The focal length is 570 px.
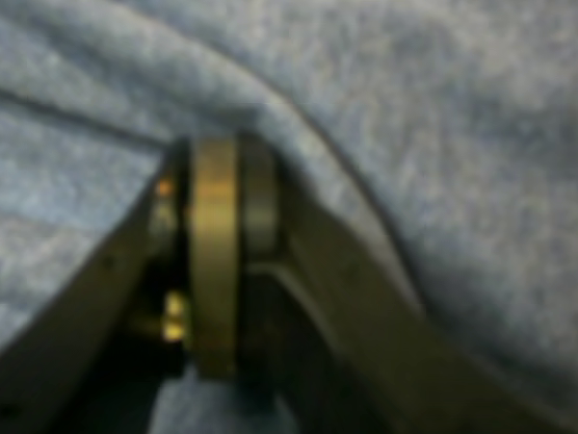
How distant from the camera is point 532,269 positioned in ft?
0.35

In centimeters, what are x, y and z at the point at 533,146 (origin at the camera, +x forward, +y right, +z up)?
(10.8, 4.4, 1.3)

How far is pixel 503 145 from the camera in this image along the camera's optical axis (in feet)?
0.35

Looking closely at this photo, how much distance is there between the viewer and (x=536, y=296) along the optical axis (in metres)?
0.11

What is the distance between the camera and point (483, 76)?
0.10 m

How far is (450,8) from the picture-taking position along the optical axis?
106 mm

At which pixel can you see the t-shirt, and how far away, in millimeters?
(497,99), 105 millimeters

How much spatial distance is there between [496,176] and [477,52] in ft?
0.07

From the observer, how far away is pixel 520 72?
0.10 meters

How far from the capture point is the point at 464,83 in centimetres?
10.5

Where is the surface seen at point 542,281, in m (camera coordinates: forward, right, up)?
(0.108, 0.045, -0.012)

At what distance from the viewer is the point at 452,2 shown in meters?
0.11
